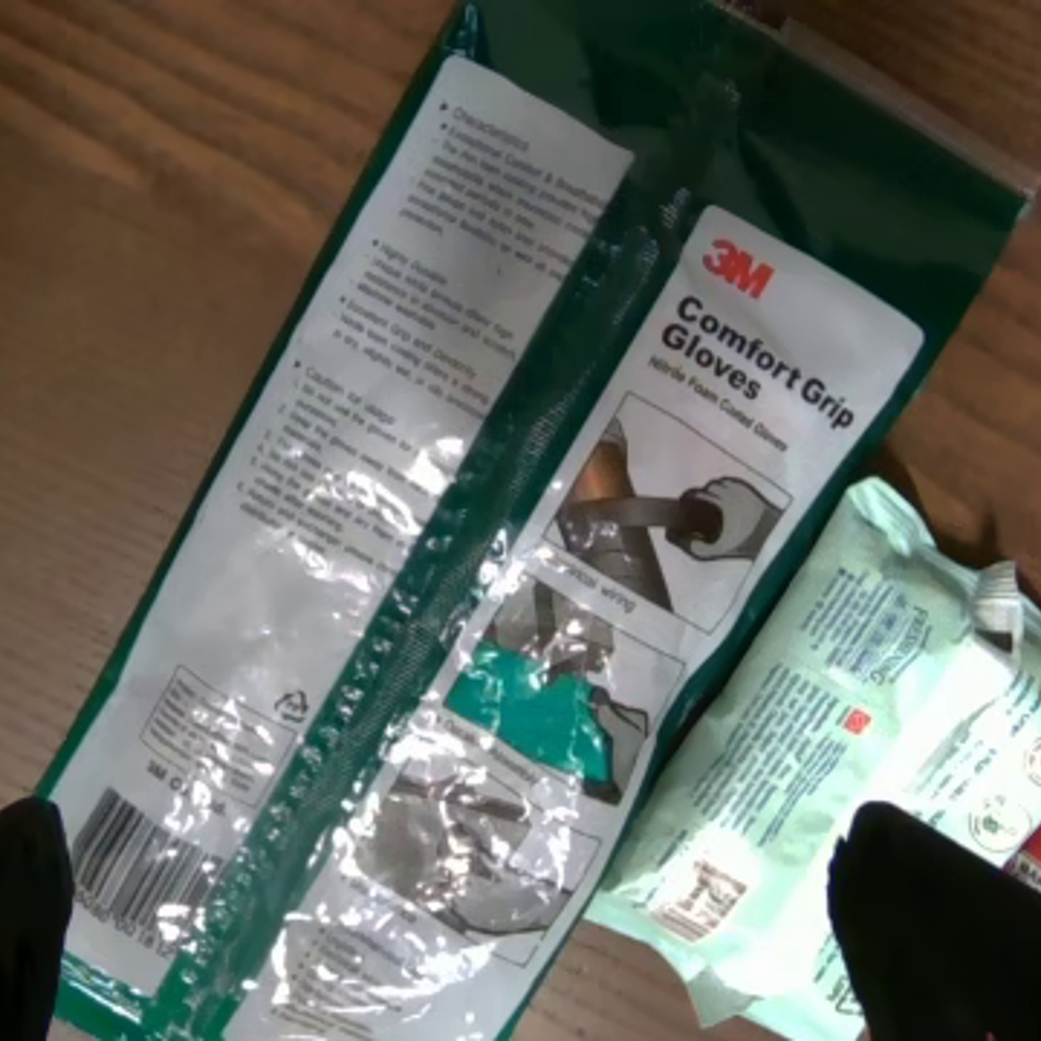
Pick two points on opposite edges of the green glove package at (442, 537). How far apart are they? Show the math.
True size ≈ 13.0 cm
Endpoints: (241, 412), (703, 699)
Apparent size = √((703 - 241)² + (699 - 412)²) = 544 px
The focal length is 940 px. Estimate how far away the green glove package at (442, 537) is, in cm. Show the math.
Distance = focal length · true size / apparent size = 940 · 13.0 / 544 = 22.5 cm
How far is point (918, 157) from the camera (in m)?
0.217
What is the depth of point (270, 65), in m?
0.225
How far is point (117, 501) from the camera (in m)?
0.239
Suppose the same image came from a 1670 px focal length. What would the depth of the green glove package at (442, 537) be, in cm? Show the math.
Distance = focal length · true size / apparent size = 1670 · 13.0 / 544 = 39.9 cm
